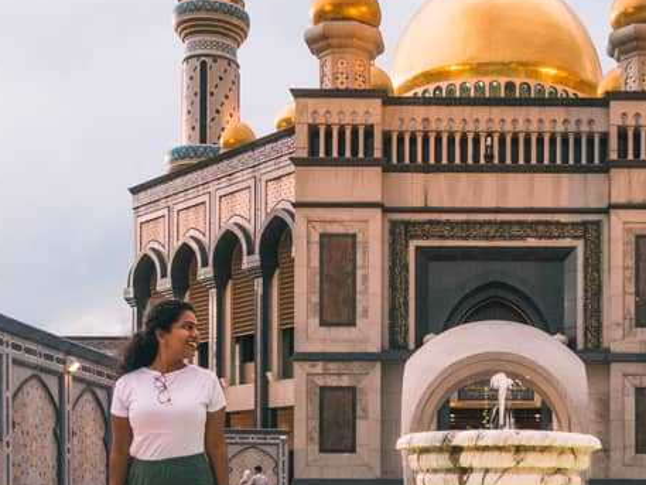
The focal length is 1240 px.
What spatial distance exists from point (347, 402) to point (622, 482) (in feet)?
16.6

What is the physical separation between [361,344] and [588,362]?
409cm

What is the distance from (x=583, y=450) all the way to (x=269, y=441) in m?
19.9

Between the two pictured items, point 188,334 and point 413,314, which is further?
point 413,314

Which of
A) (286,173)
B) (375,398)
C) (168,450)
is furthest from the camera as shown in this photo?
(286,173)

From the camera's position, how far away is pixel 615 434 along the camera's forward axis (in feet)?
70.3

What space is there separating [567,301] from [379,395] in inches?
151

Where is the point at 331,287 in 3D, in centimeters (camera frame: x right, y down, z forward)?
(16, 81, 2244)

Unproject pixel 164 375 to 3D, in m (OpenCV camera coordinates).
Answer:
(-0.54, 0.46, 4.36)

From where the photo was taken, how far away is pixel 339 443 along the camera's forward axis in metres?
21.9

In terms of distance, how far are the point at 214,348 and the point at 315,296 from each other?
24.7 feet

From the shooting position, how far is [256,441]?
76.5 ft

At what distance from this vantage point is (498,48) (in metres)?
28.5

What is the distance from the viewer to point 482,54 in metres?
28.5

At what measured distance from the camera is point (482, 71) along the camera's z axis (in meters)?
28.4

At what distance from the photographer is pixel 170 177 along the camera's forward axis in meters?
32.1

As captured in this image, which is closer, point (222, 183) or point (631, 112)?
point (631, 112)

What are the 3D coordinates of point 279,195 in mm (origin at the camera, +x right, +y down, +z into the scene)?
(-957, -1047, 28291)

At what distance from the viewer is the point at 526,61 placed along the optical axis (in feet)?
92.8

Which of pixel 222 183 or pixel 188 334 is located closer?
pixel 188 334

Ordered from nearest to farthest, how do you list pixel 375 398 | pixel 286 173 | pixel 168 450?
pixel 168 450
pixel 375 398
pixel 286 173

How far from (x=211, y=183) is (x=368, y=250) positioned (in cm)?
907

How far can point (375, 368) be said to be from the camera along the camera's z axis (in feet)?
72.2
